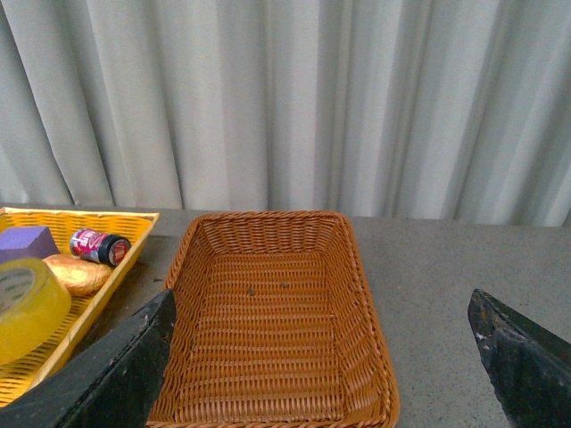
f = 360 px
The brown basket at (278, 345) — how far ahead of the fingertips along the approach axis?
around 202 millimetres
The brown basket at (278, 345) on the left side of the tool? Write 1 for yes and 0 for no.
1
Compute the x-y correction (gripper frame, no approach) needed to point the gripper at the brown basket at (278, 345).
17 millimetres left; 259 millimetres down
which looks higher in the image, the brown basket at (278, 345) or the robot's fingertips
the robot's fingertips
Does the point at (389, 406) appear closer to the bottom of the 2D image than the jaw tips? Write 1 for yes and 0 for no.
1
